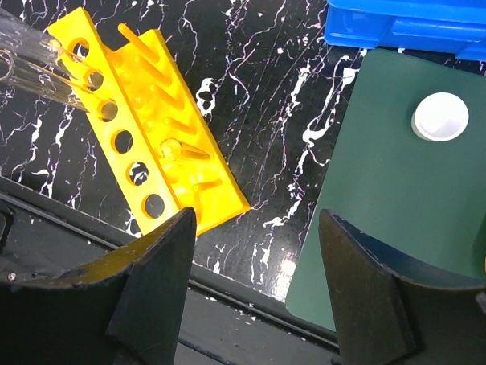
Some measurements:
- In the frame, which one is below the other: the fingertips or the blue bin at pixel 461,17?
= The fingertips.
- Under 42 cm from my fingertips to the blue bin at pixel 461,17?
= Yes.
